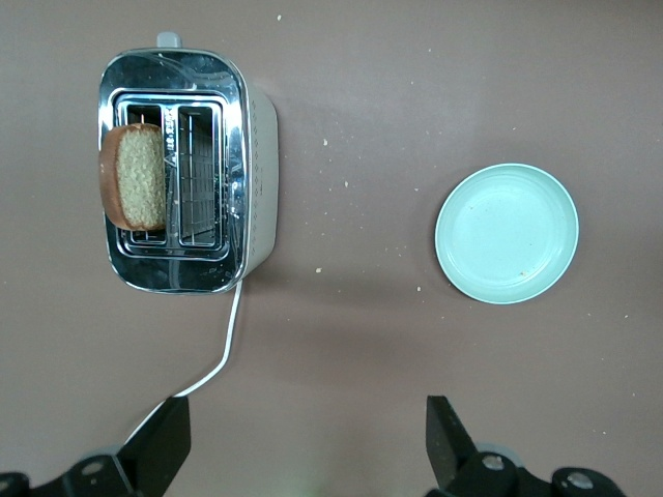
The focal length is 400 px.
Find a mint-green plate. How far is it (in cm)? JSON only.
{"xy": [508, 222], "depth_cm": 56.8}
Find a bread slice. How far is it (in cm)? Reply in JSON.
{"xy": [132, 173], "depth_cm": 37.9}
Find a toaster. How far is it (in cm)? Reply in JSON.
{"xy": [214, 119], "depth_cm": 39.0}
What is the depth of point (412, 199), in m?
0.574
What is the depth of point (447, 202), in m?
0.555
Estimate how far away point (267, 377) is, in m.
0.631
